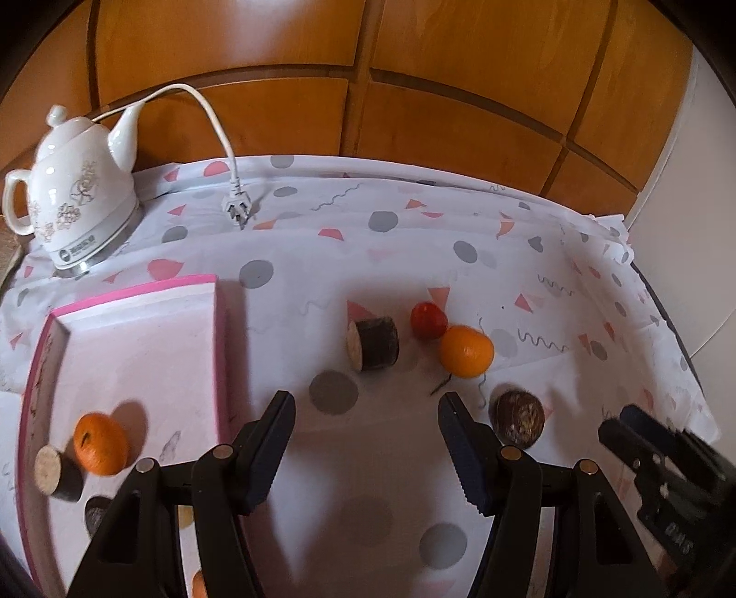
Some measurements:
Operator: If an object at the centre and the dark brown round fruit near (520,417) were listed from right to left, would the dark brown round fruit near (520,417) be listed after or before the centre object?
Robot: Before.
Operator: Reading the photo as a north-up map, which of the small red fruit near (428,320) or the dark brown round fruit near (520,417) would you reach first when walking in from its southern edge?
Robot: The dark brown round fruit.
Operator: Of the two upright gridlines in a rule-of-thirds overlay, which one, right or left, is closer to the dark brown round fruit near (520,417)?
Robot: Right.
